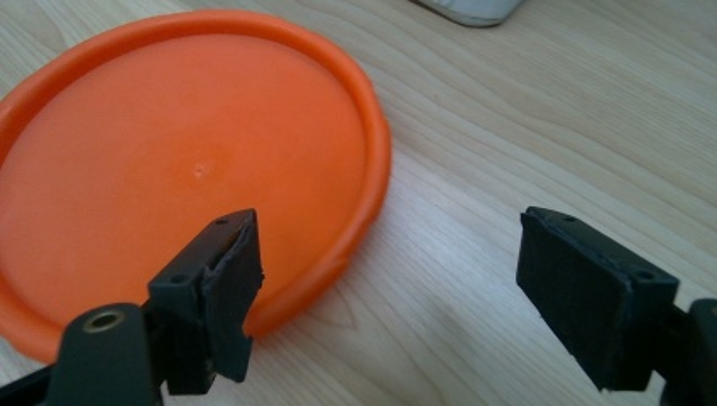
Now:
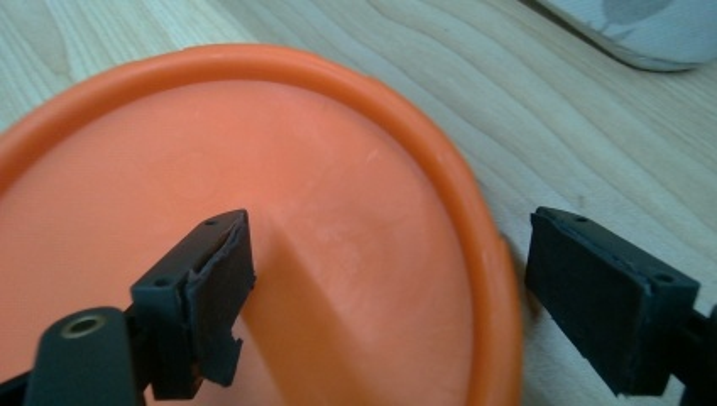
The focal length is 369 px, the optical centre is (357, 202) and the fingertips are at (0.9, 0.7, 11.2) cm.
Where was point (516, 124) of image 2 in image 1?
[394, 60]
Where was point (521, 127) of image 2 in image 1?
[397, 62]
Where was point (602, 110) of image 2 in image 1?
[447, 50]
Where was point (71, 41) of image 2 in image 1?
[66, 30]
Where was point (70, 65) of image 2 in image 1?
[67, 45]
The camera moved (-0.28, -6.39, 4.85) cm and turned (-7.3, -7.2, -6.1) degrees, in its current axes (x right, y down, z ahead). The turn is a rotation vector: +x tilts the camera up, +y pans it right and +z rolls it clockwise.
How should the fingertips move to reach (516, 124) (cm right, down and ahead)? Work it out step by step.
Same point in image 1: (394, 60)
Lens distortion: small
Without the rotation = (394, 60) rotated by (7.3, 7.2, 6.1) degrees = (464, 6)
Disparity in y = 6 − 124 = -118 px
Pixels from centre = 6 − 202 = -196 px
Depth = (focal length × move down − pixels from centre × move ahead) / disparity = (369 × (-6.39) − (-196) × 4.85) / (-118) = (-2357.91 − (-950.6)) / (-118) = -1407.31 / (-118) = 11.9 cm
Right of the camera = (x − centre x) × depth / focal length = (516 − 357) × 11.9 / 369 = 5.1 cm
Down from the camera = (y − centre y) × depth / focal length = (124 − 202) × 11.9 / 369 = -2.5 cm
From the fingertips = (right, down, depth) − fingertips = (5.1, -2.5, 11.9) − (0.9, 0.7, 11.2) = (4.2, -3.2, 0.7) cm
Between the fingers? no
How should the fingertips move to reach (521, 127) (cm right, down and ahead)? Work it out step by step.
Same point in image 1: (397, 62)
Lens distortion: small
Without the rotation = (397, 62) rotated by (7.3, 7.2, 6.1) degrees = (467, 9)
Disparity in y = 9 − 127 = -118 px
Pixels from centre = 9 − 202 = -193 px
Depth = (focal length × move down − pixels from centre × move ahead) / disparity = (369 × (-6.39) − (-193) × 4.85) / (-118) = (-2357.91 − (-936.05)) / (-118) = -1421.86 / (-118) = 12.0 cm
Right of the camera = (x − centre x) × depth / focal length = (521 − 357) × 12.0 / 369 = 5.3 cm
Down from the camera = (y − centre y) × depth / focal length = (127 − 202) × 12.0 / 369 = -2.4 cm
From the fingertips = (right, down, depth) − fingertips = (5.3, -2.4, 12.0) − (0.9, 0.7, 11.2) = (4.4, -3.1, 0.8) cm
Between the fingers? no
